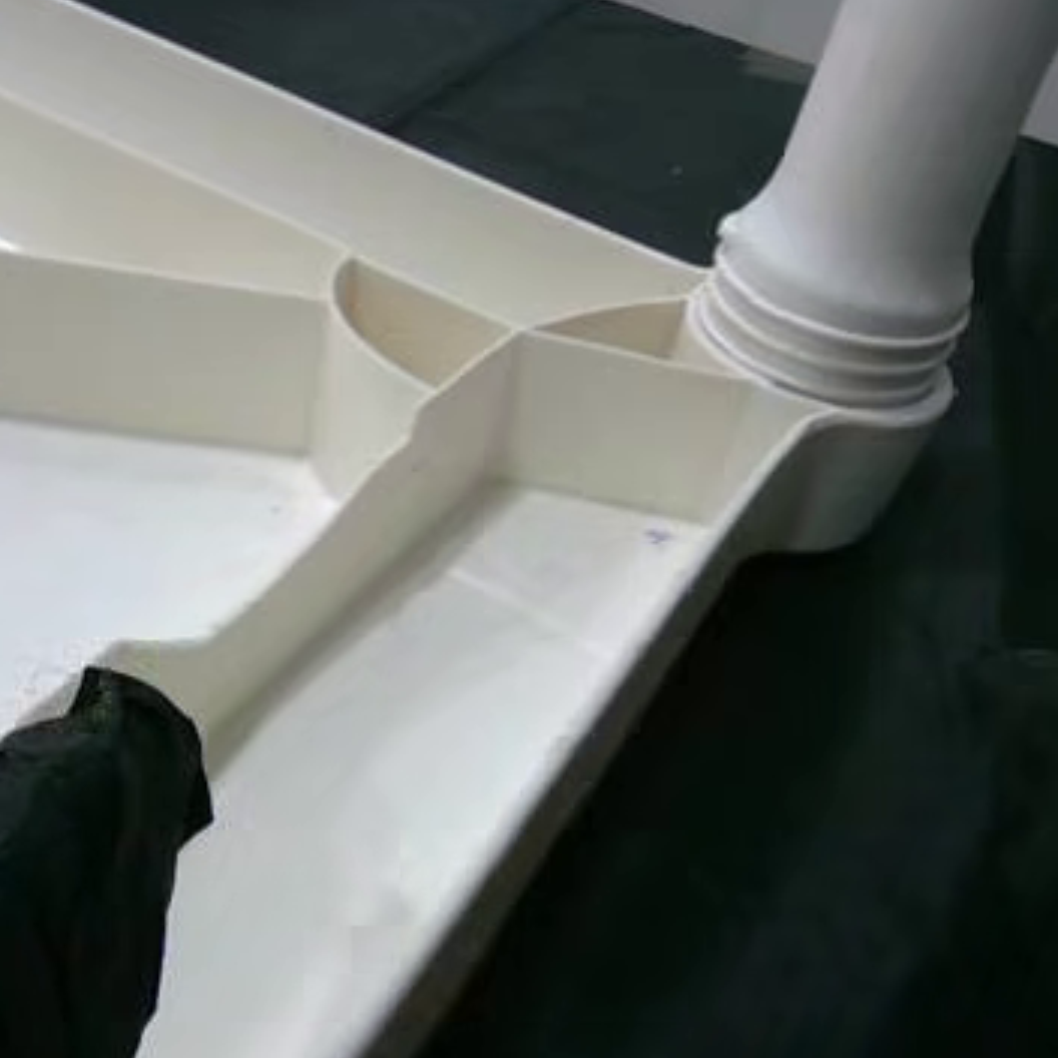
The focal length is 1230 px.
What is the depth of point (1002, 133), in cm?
22.8
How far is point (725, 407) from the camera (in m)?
0.24
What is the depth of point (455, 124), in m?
0.40
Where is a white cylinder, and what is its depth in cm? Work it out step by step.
Pixel: (834, 296)
Endpoints: (820, 72), (1012, 149)
Size in pixels = sqrt((1012 - 820)**2 + (149 - 72)**2) = 207 px
Physical size ~ 3.9 cm
Depth = focal length * physical size / size in pixels = 1230 * 3.9 / 207 = 23.2 cm
